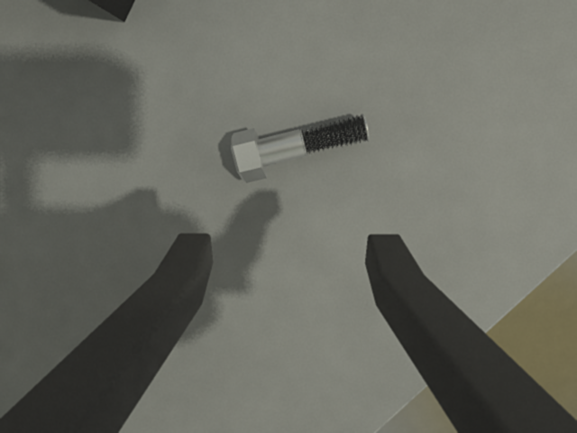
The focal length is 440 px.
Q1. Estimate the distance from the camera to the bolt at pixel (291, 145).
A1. That's 17.9 centimetres.

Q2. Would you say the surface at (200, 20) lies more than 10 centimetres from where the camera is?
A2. yes

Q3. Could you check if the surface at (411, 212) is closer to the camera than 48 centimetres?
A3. yes

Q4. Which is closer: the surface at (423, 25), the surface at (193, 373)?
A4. the surface at (423, 25)

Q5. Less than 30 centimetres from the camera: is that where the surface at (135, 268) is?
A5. yes

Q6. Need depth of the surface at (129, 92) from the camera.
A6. 19.4 centimetres.

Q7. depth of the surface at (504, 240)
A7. I'd estimate 19.6 centimetres.

